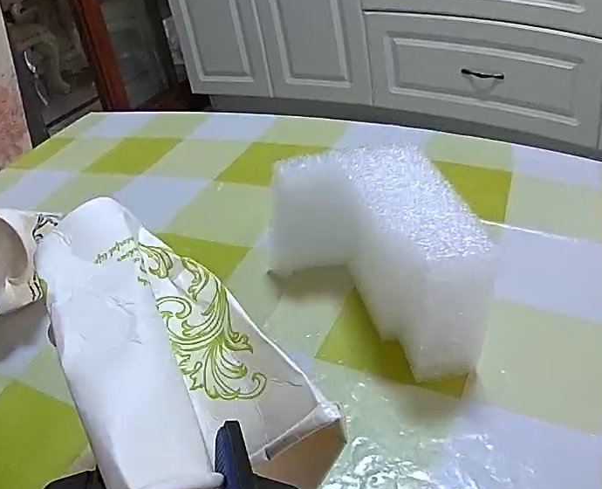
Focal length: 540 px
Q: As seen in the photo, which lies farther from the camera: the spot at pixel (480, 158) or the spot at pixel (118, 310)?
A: the spot at pixel (480, 158)
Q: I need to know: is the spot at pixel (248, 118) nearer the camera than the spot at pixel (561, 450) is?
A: nope
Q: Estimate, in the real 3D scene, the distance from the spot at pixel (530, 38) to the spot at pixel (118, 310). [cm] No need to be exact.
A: 154 cm
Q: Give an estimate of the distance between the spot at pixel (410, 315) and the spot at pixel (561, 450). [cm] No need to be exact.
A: 7 cm
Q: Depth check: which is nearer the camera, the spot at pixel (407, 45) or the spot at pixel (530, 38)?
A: the spot at pixel (530, 38)
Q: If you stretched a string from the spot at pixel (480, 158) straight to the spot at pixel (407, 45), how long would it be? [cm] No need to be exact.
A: 138 cm
